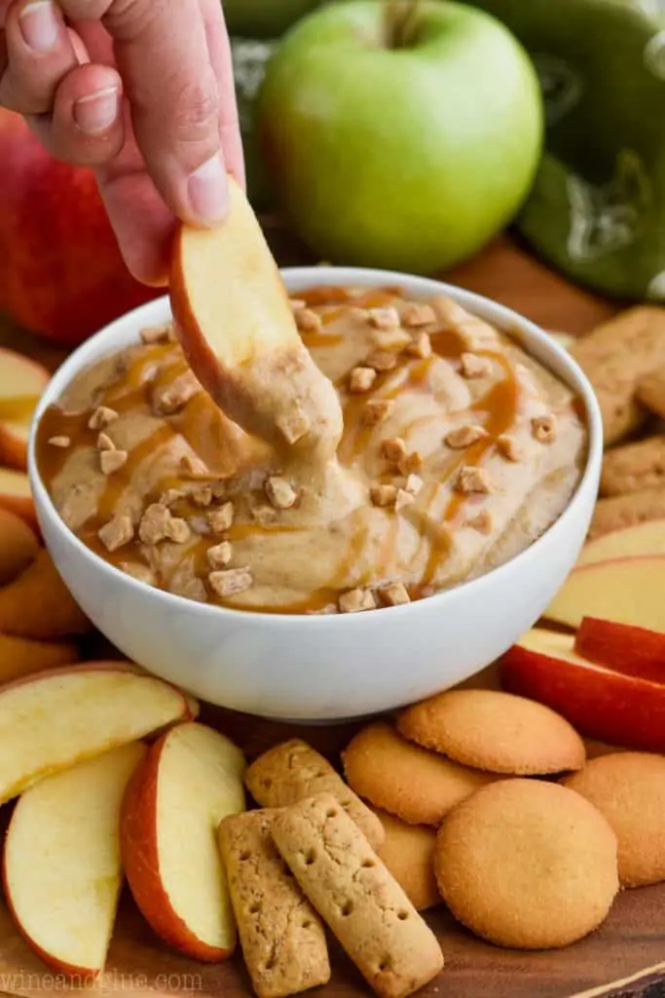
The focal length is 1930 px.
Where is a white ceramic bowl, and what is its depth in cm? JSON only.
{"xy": [324, 642], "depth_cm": 42.5}
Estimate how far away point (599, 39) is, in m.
0.632
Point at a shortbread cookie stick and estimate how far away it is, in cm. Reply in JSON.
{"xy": [305, 782], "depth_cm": 44.5}
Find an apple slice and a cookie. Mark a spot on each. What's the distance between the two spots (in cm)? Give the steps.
Apple slice: at (248, 332), depth ≈ 43.1 cm
Cookie: at (495, 732), depth ≈ 44.8 cm
Offset across the image ≈ 10.7 cm
Depth offset = 44.8 - 43.1 = 1.7 cm
Straight-line distance = √(offset across the image² + depth offset²) = √(10.7² + 1.7²) = 10.8 cm
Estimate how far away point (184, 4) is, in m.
0.401
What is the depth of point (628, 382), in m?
0.544
